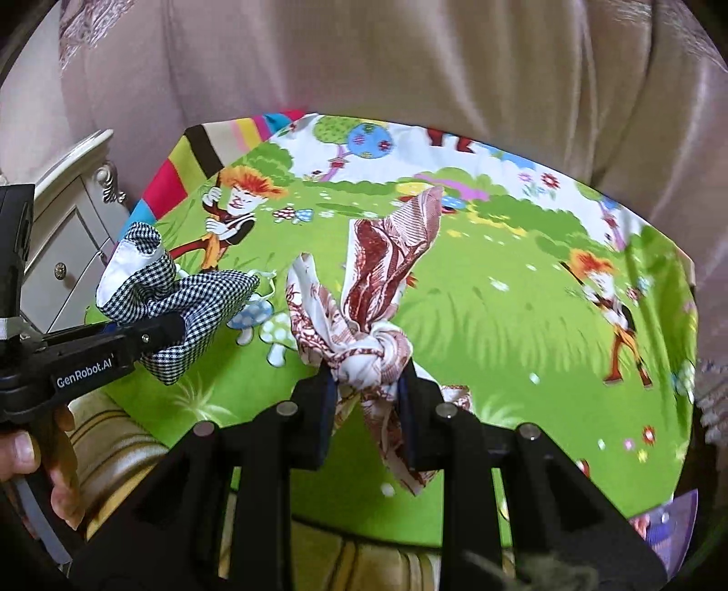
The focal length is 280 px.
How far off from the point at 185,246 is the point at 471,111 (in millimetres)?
538

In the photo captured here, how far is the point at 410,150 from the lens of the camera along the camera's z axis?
522 mm

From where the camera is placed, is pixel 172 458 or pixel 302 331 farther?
pixel 302 331

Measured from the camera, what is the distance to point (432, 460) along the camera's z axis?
0.062 m

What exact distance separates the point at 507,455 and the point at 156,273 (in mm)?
193

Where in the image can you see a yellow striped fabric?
[118, 450]

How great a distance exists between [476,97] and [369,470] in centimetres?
57.3

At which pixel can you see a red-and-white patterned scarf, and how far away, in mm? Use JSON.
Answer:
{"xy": [382, 282], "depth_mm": 120}

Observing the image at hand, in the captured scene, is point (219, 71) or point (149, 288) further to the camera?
point (219, 71)

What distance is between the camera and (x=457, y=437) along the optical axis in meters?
0.064

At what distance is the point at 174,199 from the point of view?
319mm

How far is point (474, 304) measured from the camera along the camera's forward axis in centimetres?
29.7

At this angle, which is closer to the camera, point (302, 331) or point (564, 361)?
point (302, 331)

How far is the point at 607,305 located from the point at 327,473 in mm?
419

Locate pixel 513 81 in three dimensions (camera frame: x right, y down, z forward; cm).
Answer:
(25.6, -35.6, 34.6)

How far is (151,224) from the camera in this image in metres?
0.290

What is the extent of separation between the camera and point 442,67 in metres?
0.372

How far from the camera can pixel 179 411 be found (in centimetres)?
19.8

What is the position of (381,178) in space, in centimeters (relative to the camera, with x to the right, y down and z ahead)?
(2.5, -19.1, 48.4)
